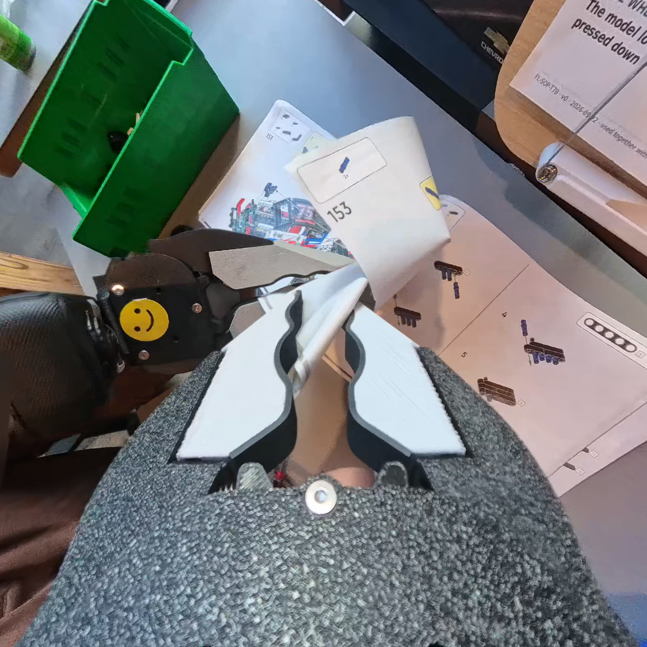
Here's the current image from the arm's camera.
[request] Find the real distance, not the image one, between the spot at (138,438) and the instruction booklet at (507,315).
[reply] 285 millimetres
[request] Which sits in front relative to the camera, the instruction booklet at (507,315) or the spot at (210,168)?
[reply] The instruction booklet at (507,315)
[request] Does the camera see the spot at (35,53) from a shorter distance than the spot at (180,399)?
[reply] No
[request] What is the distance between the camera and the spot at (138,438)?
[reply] 66 millimetres
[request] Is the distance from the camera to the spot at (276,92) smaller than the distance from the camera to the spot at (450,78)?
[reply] No
